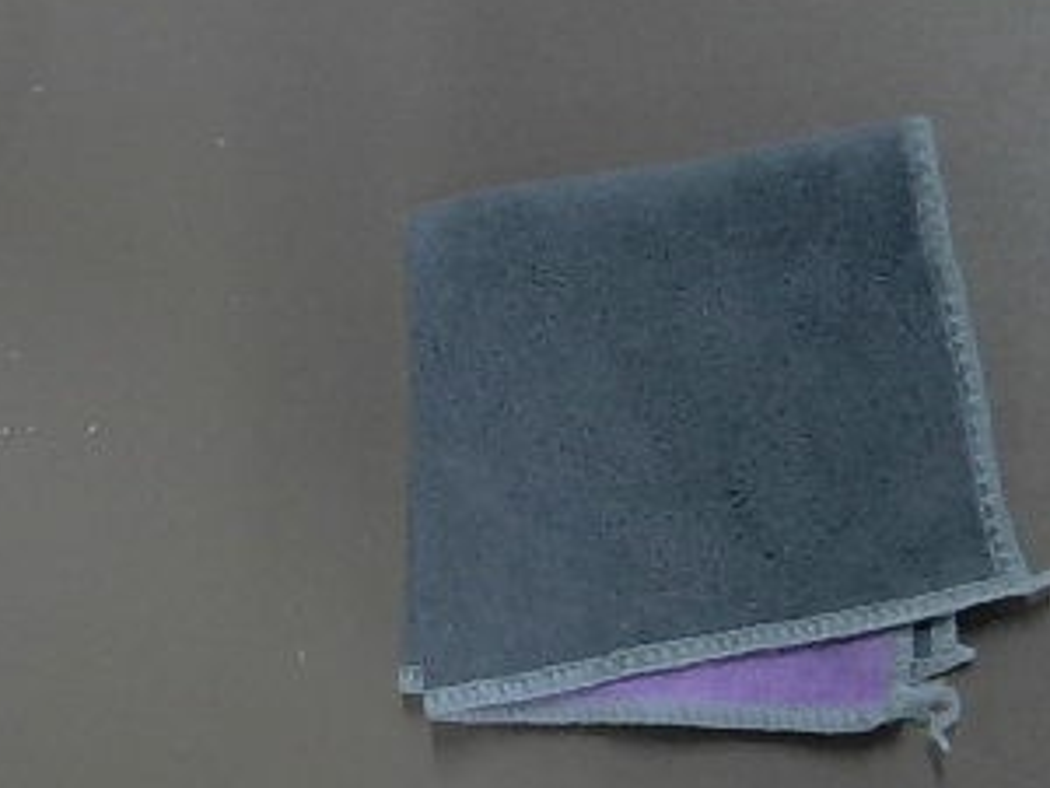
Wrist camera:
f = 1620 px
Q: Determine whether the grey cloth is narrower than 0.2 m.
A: Yes.
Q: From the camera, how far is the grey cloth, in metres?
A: 0.353 m.
